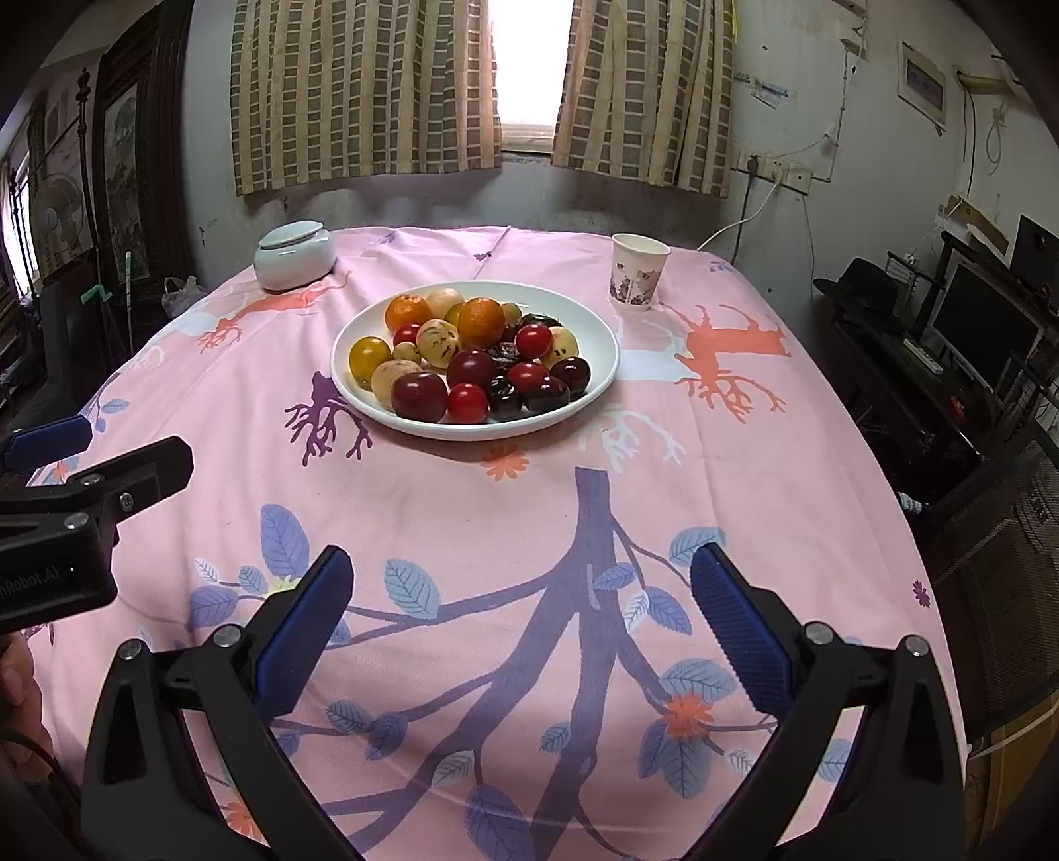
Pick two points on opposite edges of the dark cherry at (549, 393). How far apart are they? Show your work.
Physical size ≈ 3.2 cm
Edge pixels: (526, 405), (566, 385)
Size in pixels = √((566 − 526)² + (405 − 385)²) = 45 px
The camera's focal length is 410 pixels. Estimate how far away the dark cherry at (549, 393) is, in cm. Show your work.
Depth = focal length × physical size / size in pixels = 410 × 3.2 / 45 = 29.2 cm
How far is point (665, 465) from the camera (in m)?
0.29
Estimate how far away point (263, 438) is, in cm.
29.2
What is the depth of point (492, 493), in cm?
26.5
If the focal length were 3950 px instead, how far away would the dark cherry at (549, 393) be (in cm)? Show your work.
Depth = focal length × physical size / size in pixels = 3950 × 3.2 / 45 = 280.9 cm
